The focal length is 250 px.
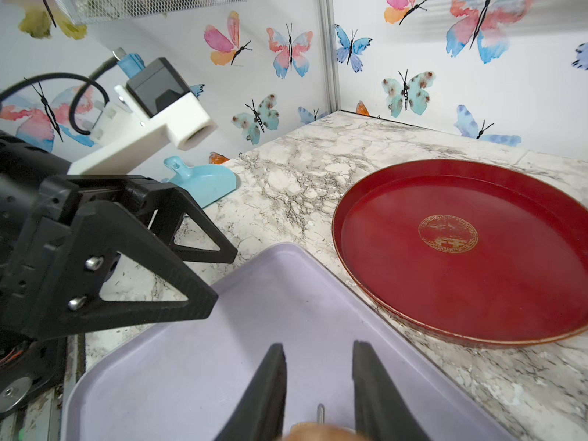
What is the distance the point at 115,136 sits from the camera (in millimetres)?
172

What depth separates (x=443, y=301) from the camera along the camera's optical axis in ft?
0.805

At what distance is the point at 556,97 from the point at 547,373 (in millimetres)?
441

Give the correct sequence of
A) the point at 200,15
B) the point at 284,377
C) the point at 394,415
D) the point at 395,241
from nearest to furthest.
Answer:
the point at 394,415
the point at 284,377
the point at 395,241
the point at 200,15

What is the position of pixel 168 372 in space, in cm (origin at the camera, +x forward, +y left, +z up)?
(25.8, 12.3, -14.2)

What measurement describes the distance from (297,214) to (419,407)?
0.932ft

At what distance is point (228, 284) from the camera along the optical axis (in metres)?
0.324

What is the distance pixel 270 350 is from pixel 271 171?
0.486m

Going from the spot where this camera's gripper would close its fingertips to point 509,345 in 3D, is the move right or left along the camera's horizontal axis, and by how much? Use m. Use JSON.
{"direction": "right", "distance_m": 0.166}

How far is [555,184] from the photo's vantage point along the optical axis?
0.338 m

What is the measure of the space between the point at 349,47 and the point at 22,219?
784 mm

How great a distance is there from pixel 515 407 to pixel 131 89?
0.344 meters

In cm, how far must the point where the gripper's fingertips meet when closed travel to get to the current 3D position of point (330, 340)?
16.4

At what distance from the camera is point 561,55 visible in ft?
1.182

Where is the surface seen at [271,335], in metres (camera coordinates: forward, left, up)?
(0.262, 0.022, -0.113)

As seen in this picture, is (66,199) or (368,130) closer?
(66,199)

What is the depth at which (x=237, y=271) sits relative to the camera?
0.328 meters

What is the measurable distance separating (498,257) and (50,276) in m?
0.375

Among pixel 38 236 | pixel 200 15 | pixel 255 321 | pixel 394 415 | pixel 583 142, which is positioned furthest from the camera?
pixel 200 15

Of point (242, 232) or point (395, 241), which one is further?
point (242, 232)

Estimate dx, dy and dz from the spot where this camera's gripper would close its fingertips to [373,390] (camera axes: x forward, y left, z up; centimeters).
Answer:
(-2.7, -1.4, 0.5)

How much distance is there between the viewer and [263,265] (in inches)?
13.30

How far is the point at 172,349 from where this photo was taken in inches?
10.89

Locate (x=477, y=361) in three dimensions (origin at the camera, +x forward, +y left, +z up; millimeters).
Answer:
(203, -161, -115)

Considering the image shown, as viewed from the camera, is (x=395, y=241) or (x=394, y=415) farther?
(x=395, y=241)

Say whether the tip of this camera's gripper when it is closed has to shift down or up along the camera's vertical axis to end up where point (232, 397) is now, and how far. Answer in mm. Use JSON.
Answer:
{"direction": "down", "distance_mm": 98}

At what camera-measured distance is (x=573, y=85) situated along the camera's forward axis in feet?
1.184
